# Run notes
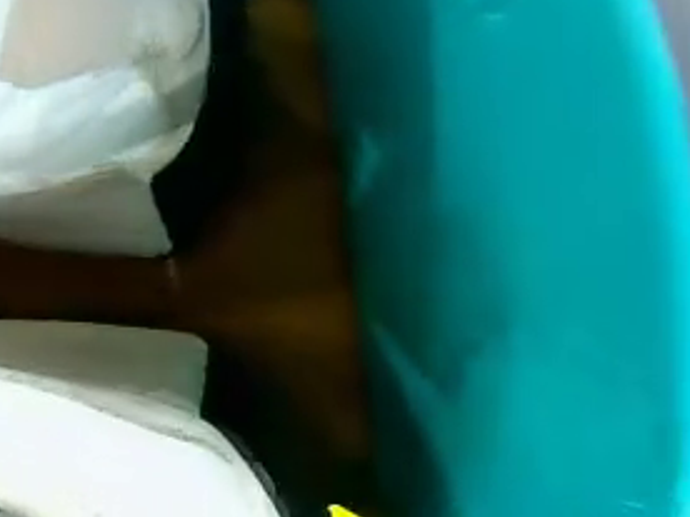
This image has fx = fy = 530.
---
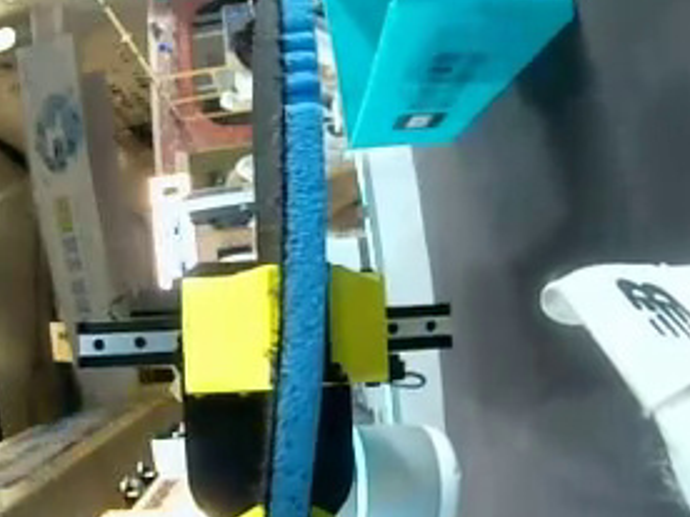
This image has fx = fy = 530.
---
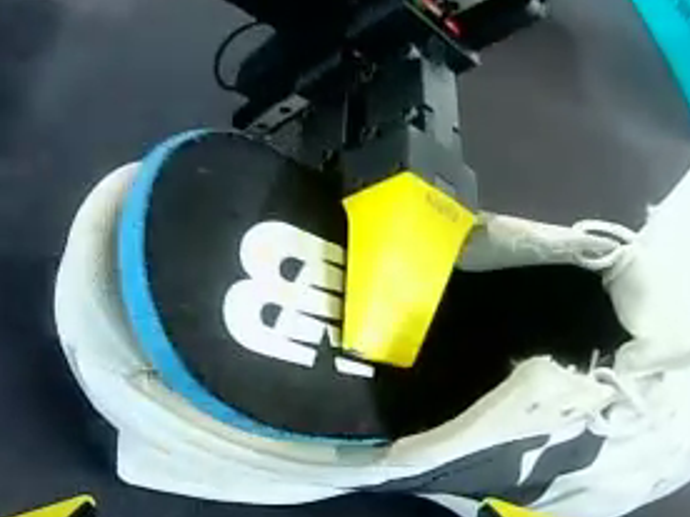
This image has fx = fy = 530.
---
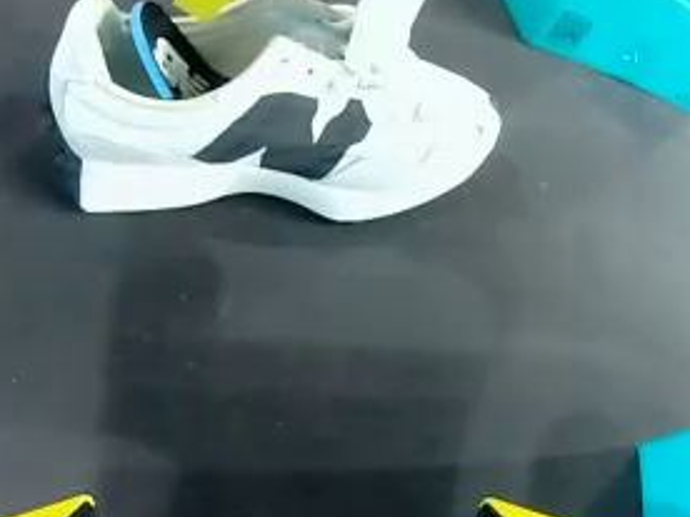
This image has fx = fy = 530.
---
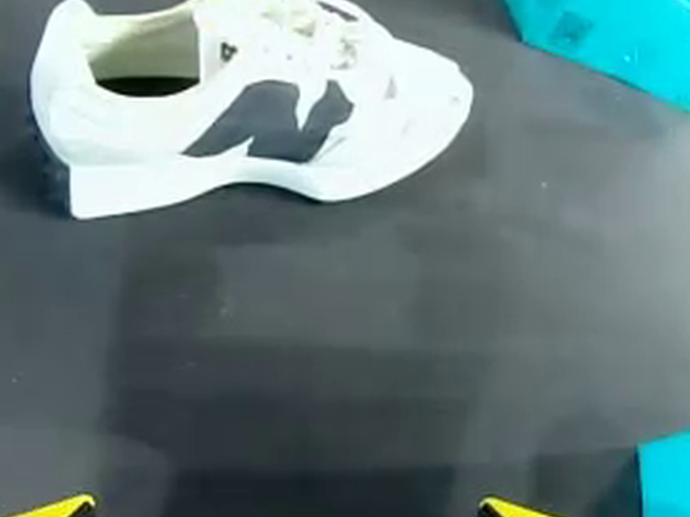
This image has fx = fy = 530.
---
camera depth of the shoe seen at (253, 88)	0.251m.
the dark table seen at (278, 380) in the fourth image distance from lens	0.276m.
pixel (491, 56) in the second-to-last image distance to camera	0.479m.
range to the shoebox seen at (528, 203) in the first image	0.084m.
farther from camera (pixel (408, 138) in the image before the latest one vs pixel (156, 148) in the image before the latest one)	Pixel (408, 138) in the image before the latest one.
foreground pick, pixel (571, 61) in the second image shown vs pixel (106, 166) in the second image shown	Pixel (571, 61) in the second image shown.
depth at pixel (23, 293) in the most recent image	0.257m.
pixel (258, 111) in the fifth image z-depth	0.261m.
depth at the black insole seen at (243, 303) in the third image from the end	0.099m.
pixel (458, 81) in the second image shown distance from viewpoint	0.468m.
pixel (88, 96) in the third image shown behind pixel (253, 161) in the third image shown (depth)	0.164m.
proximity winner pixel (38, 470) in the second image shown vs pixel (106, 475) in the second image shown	Pixel (38, 470) in the second image shown.
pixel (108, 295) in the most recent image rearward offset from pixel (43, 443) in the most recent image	0.047m.
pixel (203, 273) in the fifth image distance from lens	0.294m.
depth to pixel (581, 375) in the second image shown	0.413m.
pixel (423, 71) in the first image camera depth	0.113m.
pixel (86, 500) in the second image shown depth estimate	5.450m.
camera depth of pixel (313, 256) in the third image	0.113m.
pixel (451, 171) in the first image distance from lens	0.108m.
